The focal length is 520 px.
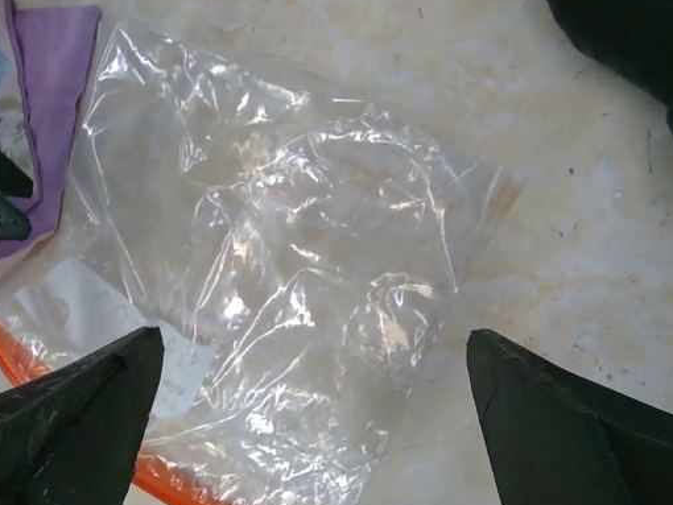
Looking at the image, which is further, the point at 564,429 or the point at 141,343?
the point at 141,343

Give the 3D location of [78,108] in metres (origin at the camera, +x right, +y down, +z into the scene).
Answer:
(-0.190, -0.106, 0.378)

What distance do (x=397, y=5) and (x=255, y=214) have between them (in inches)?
6.18

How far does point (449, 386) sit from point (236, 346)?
12.8 centimetres

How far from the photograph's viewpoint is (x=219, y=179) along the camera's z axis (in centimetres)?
33.7

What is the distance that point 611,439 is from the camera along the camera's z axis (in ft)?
0.252

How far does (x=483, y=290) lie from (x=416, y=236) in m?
0.048

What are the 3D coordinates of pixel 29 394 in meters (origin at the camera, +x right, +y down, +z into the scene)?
(-0.056, 0.026, 0.093)

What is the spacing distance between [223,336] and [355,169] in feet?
0.429

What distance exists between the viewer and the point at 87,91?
37.8 cm

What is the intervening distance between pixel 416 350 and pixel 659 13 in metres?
0.191

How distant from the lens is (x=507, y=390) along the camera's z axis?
0.387ft

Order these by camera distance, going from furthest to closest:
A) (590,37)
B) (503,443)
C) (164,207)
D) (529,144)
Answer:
1. (164,207)
2. (529,144)
3. (590,37)
4. (503,443)

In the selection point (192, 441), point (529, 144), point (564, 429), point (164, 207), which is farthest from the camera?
point (164, 207)

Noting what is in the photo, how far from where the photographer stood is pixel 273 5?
1.141ft

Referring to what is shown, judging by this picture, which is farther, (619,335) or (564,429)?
(619,335)

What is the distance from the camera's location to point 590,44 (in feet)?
0.835

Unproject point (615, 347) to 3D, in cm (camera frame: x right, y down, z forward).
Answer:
(14.2, 4.8, 26.1)

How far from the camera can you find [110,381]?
112mm

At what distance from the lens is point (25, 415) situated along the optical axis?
0.270ft

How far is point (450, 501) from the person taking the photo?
269 millimetres

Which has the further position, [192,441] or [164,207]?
[164,207]

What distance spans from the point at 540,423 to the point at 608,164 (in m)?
0.220
